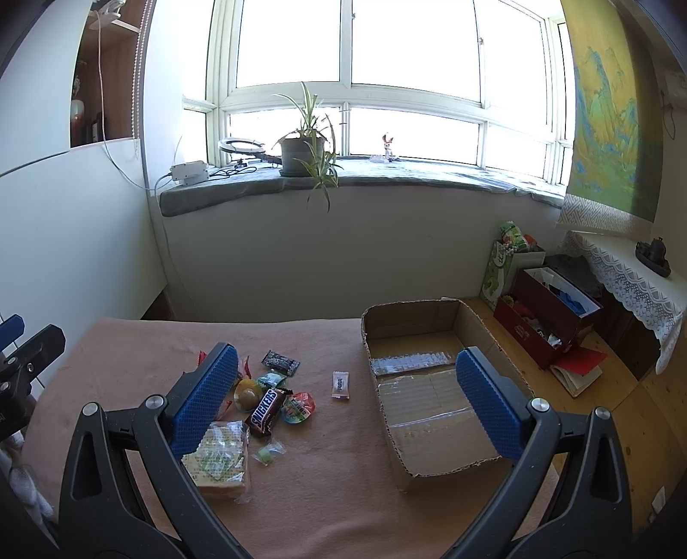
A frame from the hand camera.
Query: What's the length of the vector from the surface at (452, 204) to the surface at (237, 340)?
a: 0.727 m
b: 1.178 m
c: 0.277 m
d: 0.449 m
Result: a
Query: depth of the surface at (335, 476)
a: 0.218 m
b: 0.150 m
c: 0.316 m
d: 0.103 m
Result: a
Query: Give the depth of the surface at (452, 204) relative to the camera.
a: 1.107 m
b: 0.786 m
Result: b
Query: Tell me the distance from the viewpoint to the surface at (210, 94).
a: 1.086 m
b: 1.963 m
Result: a
